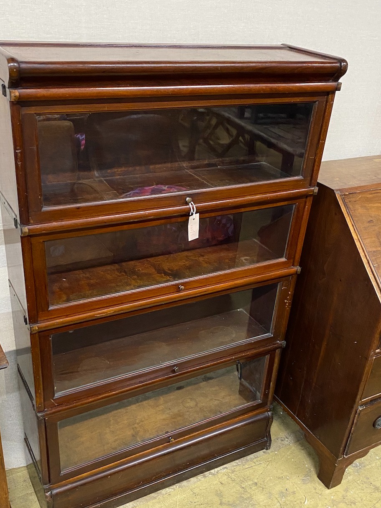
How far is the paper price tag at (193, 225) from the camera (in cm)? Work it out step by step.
Edges: (193, 214), (193, 239)
Physical span ≈ 6.3 cm
Span in the image = 239 − 214 = 25 px
Focal length ≈ 510 px
Distance = focal length × physical span ÷ span in the image = 510 × 6.3 ÷ 25 = 128.5 cm
